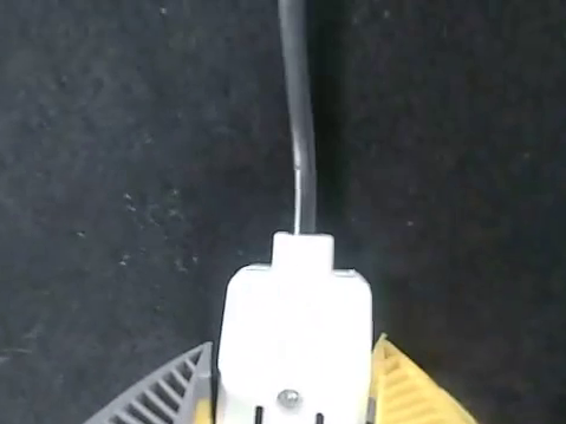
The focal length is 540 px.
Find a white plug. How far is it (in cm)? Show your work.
Position in the image: (294, 360)
Edges: (219, 368), (368, 381)
Size in the image = √((368 - 219)² + (381 - 368)²) = 150 px
True size ≈ 3.0 cm
Distance from the camera = focal length × true size / size in the image = 540 × 3.0 / 150 = 10.8 cm
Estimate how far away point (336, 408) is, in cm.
10.6
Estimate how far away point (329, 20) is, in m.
0.100
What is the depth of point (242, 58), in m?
0.104
